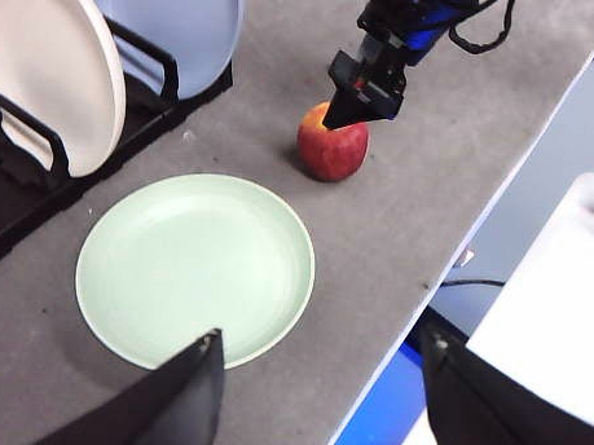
Q1. To align with the stationary gripper, must the green plate at (201, 252) move right? Answer yes or no.
A1. Yes

Q2. which way does the apple need to move to get to the green plate at (201, 252)? left or right?
A2. left

Q3. In image coordinates, must the green plate at (201, 252) move up or down to reach the apple?
A3. up

